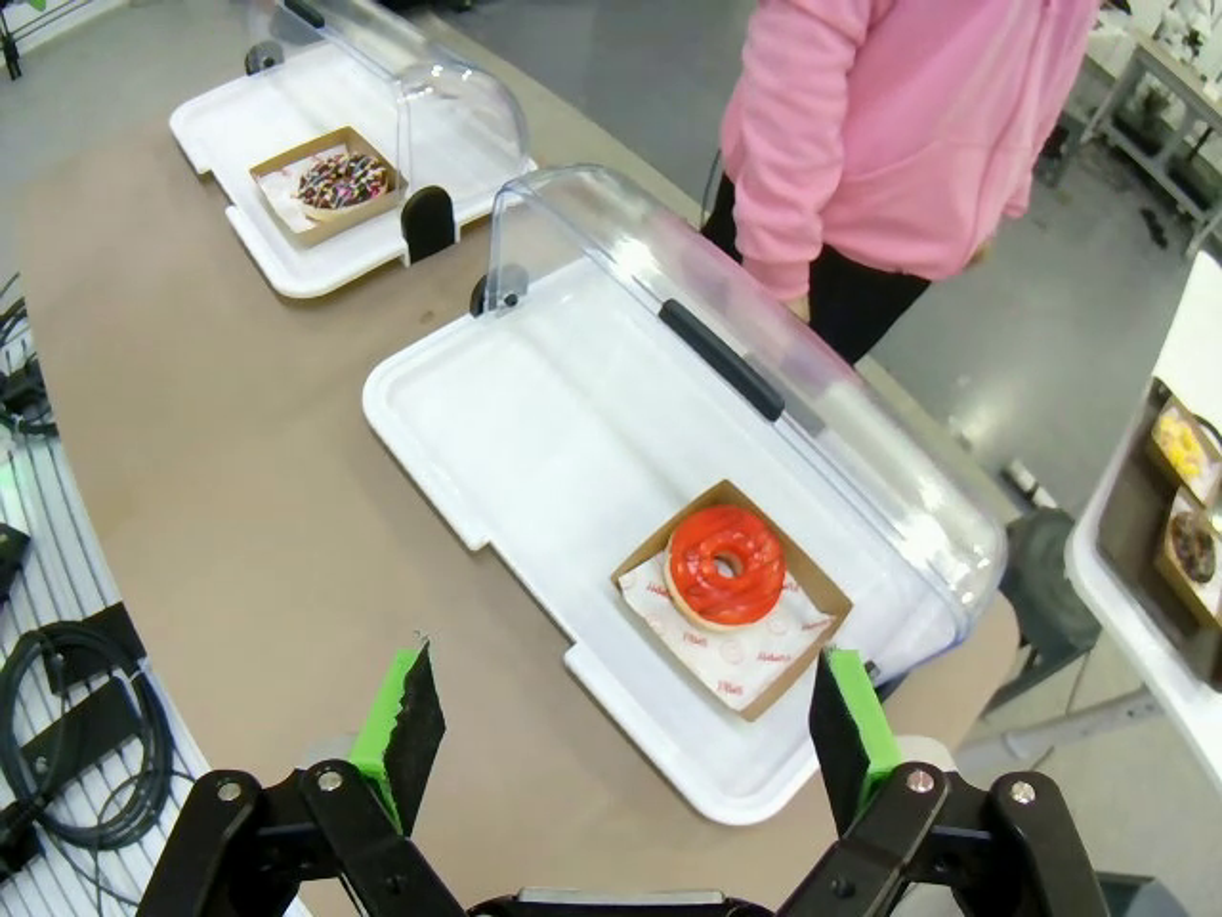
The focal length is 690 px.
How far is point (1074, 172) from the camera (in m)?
2.96
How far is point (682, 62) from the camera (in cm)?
258.8
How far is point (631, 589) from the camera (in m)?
0.48
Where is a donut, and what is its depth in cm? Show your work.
Position in the image: (722, 564)
Edge pixels: (725, 507), (725, 629)
Apparent size = 629 - 507 = 122 px
Actual size ≈ 9.2 cm
Depth = focal length * actual size / apparent size = 690 * 9.2 / 122 = 52.0 cm
